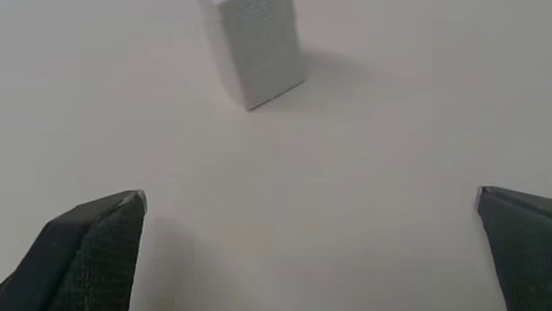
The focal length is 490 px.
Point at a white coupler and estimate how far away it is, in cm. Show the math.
Position in the image: (250, 29)
Opposite edges: (210, 41), (295, 19)
Apparent size = √((295 − 210)² + (41 − 19)²) = 88 px
True size ≈ 2.2 cm
Depth = focal length × true size ÷ apparent size = 490 × 2.2 ÷ 88 = 12.2 cm
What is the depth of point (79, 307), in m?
0.068
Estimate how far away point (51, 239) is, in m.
0.070
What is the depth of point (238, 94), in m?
0.131
